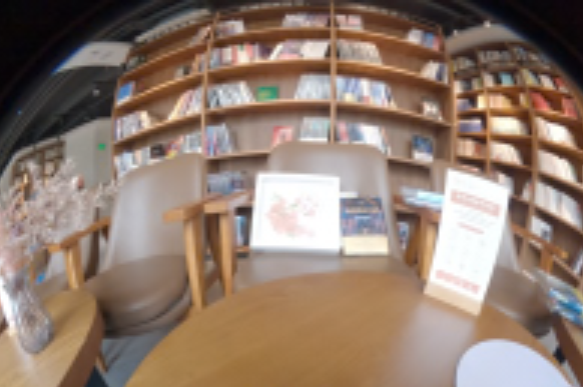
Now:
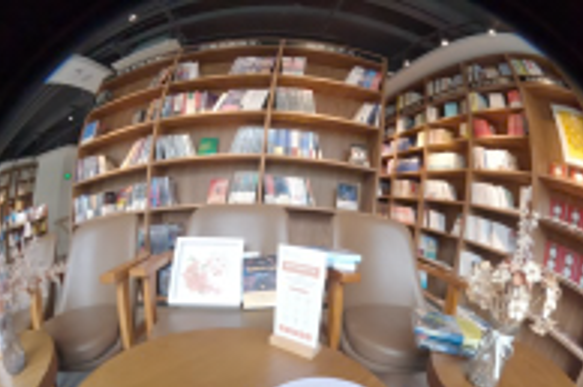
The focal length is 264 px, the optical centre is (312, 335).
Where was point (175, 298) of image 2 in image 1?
[259, 241]
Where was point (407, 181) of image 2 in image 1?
[470, 141]
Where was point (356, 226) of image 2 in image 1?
hidden
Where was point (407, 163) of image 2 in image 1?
[468, 123]
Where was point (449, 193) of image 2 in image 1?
[516, 157]
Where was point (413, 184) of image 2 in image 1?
[477, 144]
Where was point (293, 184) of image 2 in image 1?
[367, 132]
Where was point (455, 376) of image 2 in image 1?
out of view
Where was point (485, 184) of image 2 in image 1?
[551, 154]
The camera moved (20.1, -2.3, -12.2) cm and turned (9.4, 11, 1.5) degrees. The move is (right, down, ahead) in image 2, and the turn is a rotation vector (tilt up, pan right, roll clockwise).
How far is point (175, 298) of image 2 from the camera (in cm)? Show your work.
In image 1: (259, 241)
Lens distortion: too large to triangulate
Estimated depth ≈ 93.6 cm
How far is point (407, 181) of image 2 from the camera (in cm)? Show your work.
In image 1: (470, 141)
Lens distortion: too large to triangulate
Estimated depth ≈ 297.7 cm
